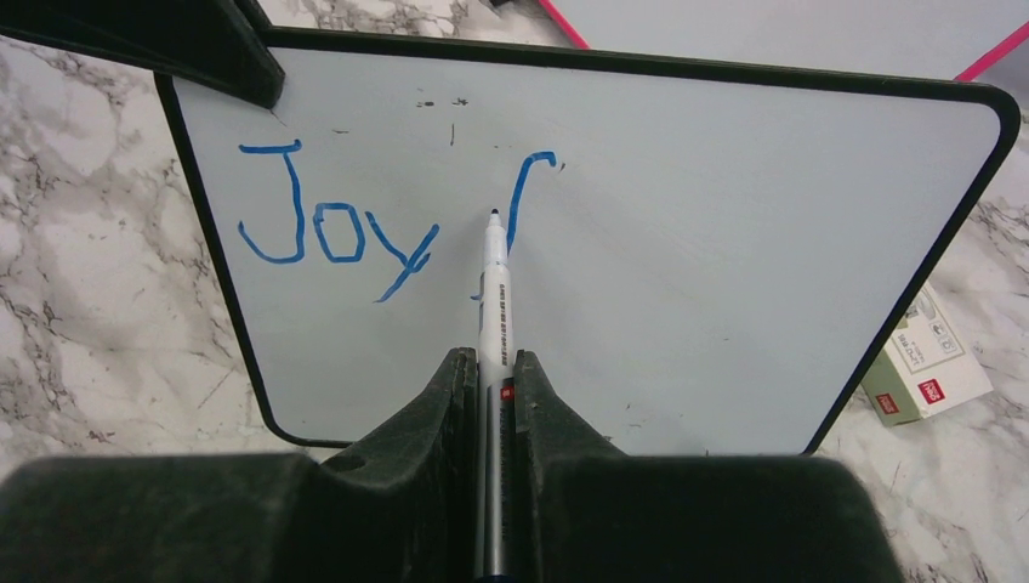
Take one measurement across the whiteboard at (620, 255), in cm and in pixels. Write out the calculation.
Physical size ≈ 30.0 cm
Endpoints: (205, 231), (926, 274)
Size in the image = √((926 − 205)² + (274 − 231)²) = 722 px
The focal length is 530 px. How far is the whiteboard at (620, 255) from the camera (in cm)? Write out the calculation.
Depth = focal length × physical size / size in the image = 530 × 30.0 / 722 = 22.0 cm
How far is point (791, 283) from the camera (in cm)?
22.2
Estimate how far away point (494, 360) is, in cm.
14.4
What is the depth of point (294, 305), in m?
0.233
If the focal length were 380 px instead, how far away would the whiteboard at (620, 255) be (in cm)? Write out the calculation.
Depth = focal length × physical size / size in the image = 380 × 30.0 / 722 = 15.8 cm
